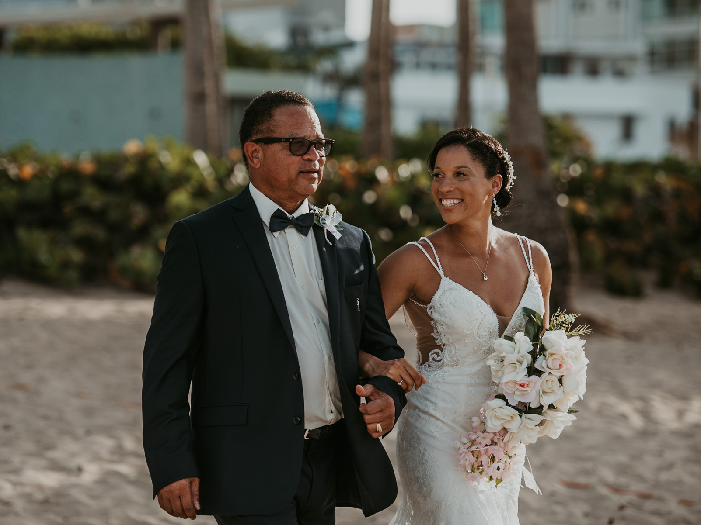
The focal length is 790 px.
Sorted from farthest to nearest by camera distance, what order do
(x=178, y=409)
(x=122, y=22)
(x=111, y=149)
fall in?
(x=122, y=22) > (x=111, y=149) > (x=178, y=409)

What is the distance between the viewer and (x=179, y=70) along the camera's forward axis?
21355mm

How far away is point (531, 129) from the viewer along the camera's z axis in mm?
10189

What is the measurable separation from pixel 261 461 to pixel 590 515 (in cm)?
324

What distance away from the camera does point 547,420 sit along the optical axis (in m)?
3.13

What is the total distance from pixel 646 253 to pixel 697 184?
2122 millimetres

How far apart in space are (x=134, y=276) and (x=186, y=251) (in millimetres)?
8866

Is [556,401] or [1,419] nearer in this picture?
[556,401]

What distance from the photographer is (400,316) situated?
10.6 m

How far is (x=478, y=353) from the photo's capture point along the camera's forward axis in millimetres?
3381

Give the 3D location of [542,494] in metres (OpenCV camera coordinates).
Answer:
(1.32, 1.60, 5.45)

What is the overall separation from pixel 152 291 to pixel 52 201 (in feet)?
7.49

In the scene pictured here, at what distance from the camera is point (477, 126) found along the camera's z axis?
51.1m

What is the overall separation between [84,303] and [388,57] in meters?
10.6

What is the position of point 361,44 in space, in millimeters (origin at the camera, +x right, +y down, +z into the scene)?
(841, -16777, 60810)

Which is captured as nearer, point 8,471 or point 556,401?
point 556,401

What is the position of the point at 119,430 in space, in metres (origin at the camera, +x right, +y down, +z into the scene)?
(-1.82, 1.33, 6.25)

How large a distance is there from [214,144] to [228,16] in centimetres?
4948

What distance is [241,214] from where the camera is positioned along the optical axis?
9.30 ft

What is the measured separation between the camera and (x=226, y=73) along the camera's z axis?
2618cm

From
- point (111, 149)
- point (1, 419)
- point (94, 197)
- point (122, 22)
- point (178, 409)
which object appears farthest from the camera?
point (122, 22)

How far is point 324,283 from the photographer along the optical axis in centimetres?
283
